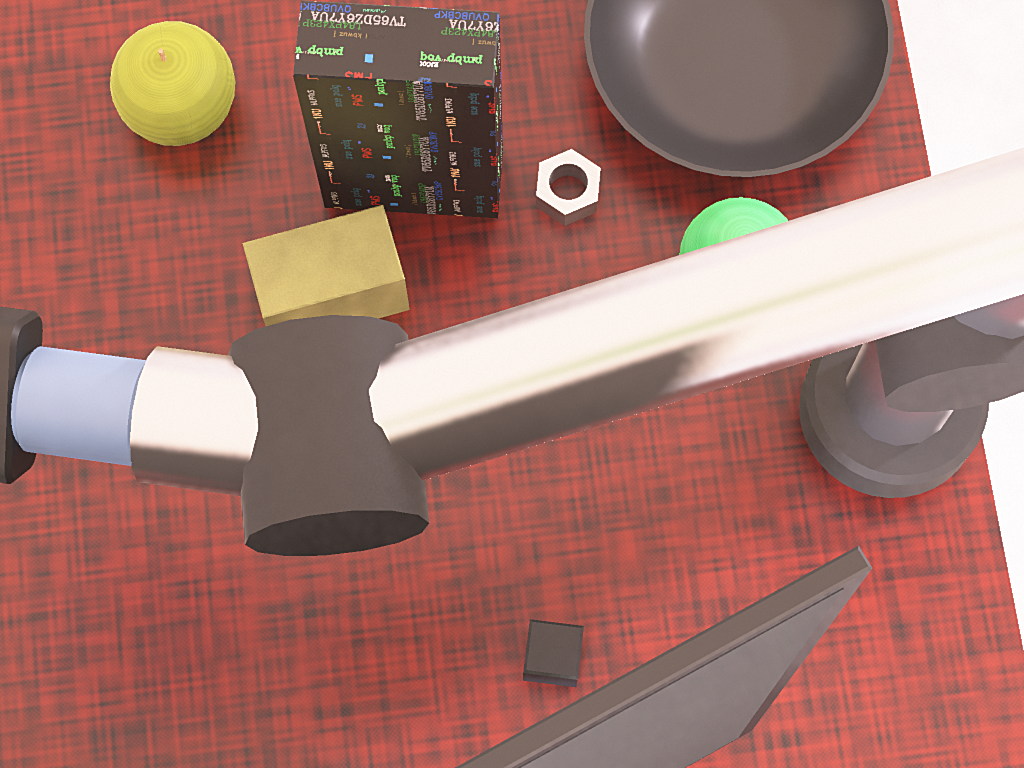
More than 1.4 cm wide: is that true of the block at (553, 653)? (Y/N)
Y.
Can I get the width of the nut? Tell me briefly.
In reality, the nut is 3.1 cm wide.
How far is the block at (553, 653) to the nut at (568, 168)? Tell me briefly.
Between the block at (553, 653) and the nut at (568, 168), the distance is 26.1 cm.
